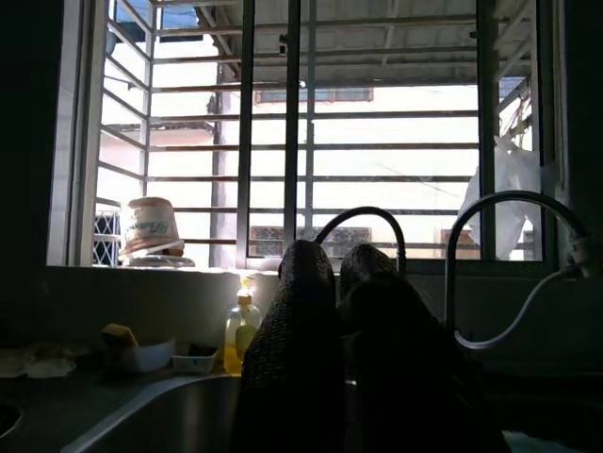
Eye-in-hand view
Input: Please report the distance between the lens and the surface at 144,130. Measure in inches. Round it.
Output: 46
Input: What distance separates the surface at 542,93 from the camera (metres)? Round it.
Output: 0.80
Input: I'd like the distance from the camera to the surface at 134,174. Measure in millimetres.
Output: 1082
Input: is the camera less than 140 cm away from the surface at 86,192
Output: yes
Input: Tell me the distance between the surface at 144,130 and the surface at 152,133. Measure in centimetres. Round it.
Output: 2
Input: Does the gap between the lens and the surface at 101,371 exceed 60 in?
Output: no
